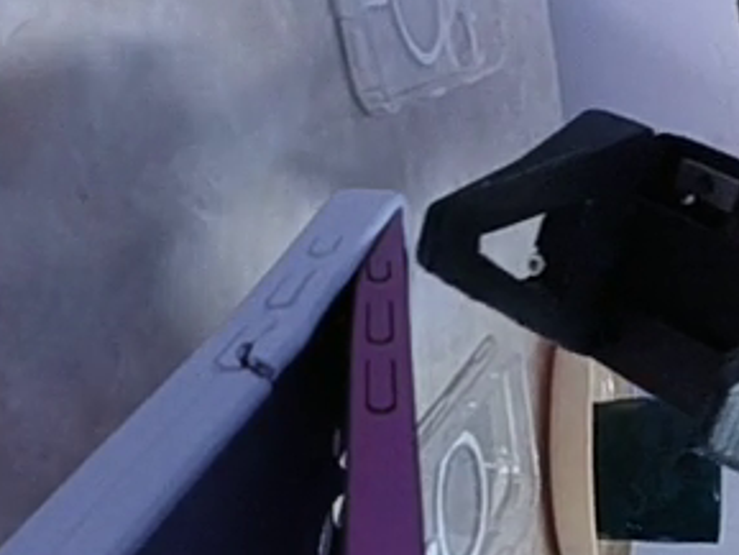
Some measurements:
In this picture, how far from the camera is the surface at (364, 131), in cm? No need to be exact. Roughly 27 cm.
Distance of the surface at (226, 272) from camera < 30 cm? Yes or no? yes
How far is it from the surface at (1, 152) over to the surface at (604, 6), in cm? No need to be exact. 58 cm or so.
